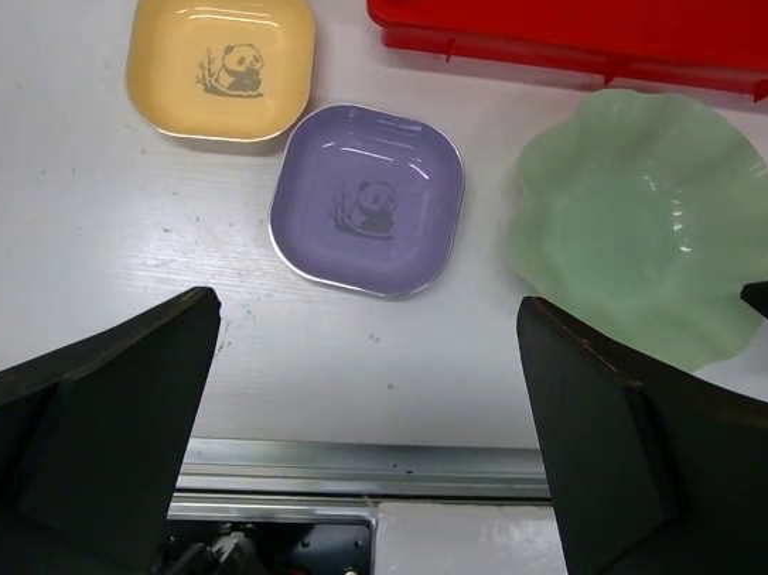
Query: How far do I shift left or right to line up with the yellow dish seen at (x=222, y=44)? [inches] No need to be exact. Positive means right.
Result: -5
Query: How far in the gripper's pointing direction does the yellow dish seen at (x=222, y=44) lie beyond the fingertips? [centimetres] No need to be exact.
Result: 35
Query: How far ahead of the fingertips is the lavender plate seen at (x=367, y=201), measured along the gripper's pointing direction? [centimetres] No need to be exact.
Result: 24
